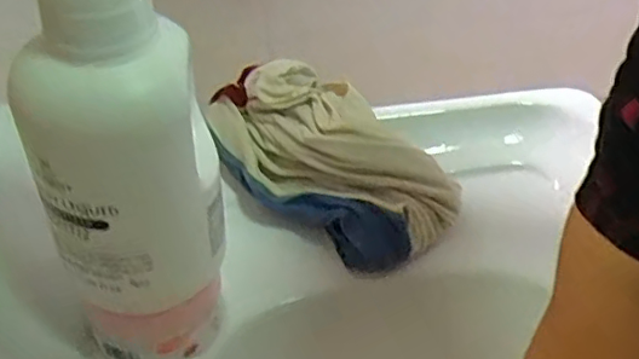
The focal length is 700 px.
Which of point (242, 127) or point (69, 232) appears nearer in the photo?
point (69, 232)

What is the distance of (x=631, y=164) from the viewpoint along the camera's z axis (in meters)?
0.26

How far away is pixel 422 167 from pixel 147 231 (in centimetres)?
22.0

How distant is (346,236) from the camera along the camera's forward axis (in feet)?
1.59

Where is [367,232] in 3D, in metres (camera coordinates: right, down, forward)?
(0.033, 0.037, 0.484)

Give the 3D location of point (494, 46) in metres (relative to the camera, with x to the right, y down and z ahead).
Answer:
(0.412, -0.314, 1.631)

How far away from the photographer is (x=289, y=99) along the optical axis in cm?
50.8

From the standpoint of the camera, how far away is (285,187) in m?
0.51

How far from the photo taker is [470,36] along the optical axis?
5.178 ft

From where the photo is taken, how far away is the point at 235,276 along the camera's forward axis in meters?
0.49

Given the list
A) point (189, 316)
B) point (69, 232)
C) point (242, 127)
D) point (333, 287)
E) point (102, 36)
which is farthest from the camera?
point (242, 127)

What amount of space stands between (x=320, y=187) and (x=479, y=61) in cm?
121.8

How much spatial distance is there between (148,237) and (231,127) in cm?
19.0

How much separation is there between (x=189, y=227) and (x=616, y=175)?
21.0 centimetres

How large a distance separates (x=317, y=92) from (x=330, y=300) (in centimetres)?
15.3

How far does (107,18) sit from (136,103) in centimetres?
4.1

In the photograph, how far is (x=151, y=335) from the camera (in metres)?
0.40

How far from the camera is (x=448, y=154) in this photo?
0.54 meters

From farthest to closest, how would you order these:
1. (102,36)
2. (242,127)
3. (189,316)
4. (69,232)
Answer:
1. (242,127)
2. (189,316)
3. (69,232)
4. (102,36)

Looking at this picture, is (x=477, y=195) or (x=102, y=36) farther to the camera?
(x=477, y=195)

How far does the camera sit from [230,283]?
48.2 centimetres

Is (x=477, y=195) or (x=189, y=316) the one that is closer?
(x=189, y=316)

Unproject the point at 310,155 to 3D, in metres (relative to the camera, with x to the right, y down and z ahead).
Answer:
(-0.006, -0.017, 0.496)
